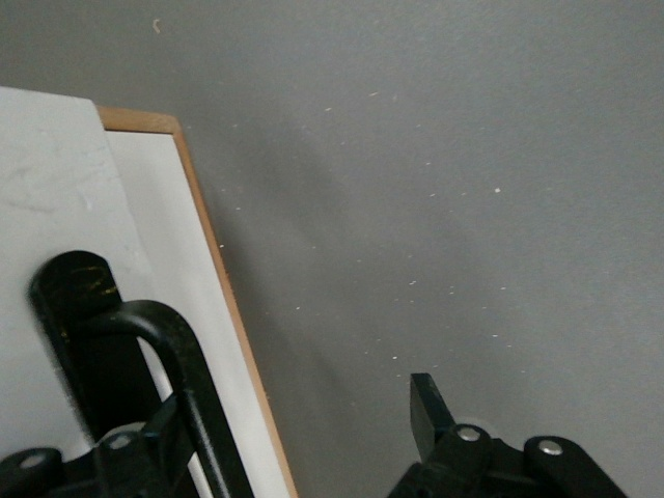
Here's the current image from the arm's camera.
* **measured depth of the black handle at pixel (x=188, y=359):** 12.5 cm
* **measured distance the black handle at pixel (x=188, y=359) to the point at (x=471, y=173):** 19.4 cm
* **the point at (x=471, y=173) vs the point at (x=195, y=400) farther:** the point at (x=471, y=173)
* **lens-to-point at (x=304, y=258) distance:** 28.1 cm
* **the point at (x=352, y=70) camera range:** 24.4 cm
